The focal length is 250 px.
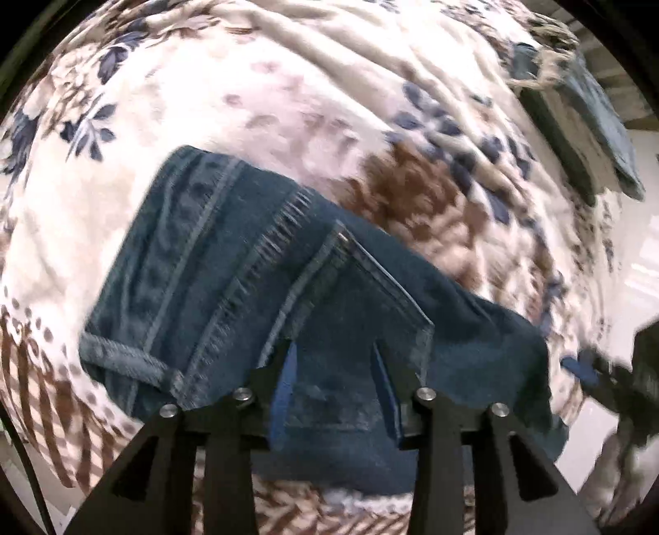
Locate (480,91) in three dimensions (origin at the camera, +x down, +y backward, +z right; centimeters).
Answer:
(-21.2, -18.6, 16.8)

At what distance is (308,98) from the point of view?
0.467ft

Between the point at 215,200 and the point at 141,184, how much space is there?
0.245 feet

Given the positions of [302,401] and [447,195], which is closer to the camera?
[302,401]

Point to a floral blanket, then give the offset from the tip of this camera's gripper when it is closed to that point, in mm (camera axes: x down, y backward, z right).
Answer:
[288, 103], offset (-154, -9, -28)

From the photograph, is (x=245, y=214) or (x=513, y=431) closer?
(x=513, y=431)

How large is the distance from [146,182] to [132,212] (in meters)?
0.021

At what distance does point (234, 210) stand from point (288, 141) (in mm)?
71

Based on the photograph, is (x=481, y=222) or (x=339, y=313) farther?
(x=481, y=222)

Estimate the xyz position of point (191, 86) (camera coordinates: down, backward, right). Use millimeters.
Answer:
(-137, -119, -99)

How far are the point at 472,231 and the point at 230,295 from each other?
186mm

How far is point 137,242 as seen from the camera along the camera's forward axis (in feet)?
0.304

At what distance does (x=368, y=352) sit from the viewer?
134 mm

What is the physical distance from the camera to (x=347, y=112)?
150mm

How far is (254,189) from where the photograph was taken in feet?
0.356

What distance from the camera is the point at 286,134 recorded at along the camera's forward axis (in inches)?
5.60

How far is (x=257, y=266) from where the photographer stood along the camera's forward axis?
0.109m

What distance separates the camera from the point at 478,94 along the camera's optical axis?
18.5 centimetres
